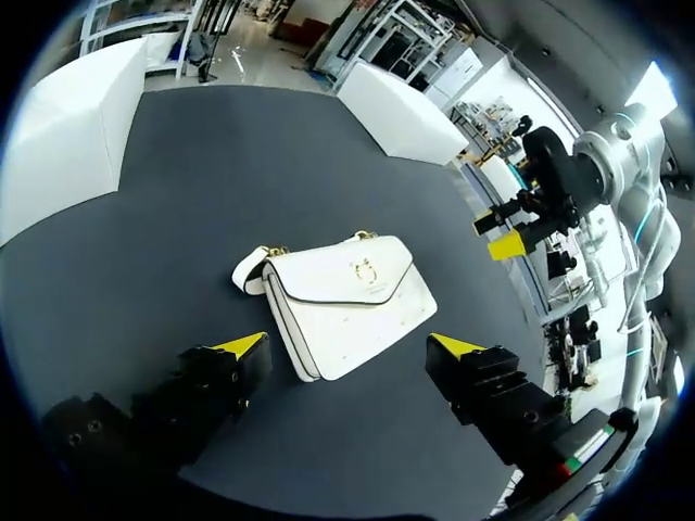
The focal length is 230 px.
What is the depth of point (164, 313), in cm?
18.2
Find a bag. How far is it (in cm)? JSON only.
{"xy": [344, 302], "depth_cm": 23.2}
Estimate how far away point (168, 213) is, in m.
0.23
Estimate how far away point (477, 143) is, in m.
4.67
